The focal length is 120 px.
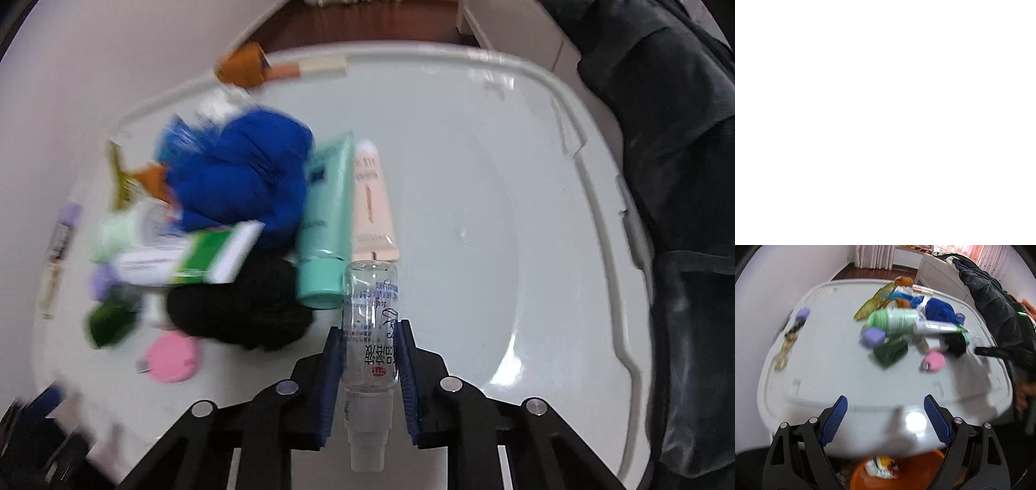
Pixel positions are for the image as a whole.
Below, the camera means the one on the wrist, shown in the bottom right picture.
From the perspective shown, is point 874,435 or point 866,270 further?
point 866,270

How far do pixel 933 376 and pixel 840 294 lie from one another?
30.7 centimetres

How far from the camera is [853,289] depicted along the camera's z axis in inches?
10.74

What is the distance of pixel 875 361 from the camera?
17.9 cm

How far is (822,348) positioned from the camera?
6.91 inches

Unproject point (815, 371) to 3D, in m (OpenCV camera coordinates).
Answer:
(-0.109, 0.006, 0.155)

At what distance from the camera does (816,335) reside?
18.4 cm

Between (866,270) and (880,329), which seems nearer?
(880,329)

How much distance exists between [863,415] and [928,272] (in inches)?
49.80

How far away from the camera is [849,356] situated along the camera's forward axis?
176 mm

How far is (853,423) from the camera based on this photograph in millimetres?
133

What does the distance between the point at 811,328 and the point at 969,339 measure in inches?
15.28

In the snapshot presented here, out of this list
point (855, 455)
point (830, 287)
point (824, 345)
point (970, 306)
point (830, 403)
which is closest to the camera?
point (855, 455)

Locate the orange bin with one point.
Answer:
[904,471]

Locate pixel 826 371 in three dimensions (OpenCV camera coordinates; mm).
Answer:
(-90, 6, 158)

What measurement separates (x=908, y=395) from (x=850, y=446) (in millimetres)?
108

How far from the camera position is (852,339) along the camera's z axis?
0.192 meters

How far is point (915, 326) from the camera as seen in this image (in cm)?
17.8
